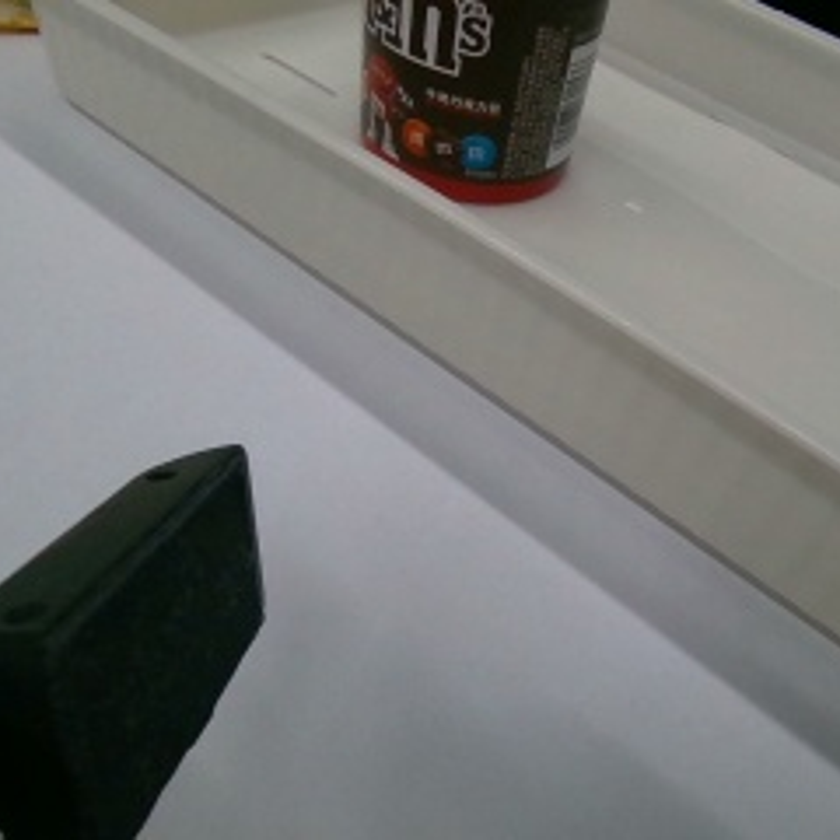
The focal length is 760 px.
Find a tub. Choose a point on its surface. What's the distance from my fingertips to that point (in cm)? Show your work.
Where the fingertips would meet: at (590, 463), depth ≈ 11.2 cm
Tub: at (481, 96), depth ≈ 19.5 cm
Forward = object depth - fingertip depth = 19.5 - 11.2 = 8.3 cm
Right of the fingertips ≈ -2.2 cm
Down from the fingertips ≈ -9.0 cm
Distance = √(forward² + right² + down²) = √(8.3² + (-2.2)² + (-9.0)²) = 12.4 cm
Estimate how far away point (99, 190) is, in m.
0.194
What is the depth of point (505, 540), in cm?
14.9
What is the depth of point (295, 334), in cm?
17.4
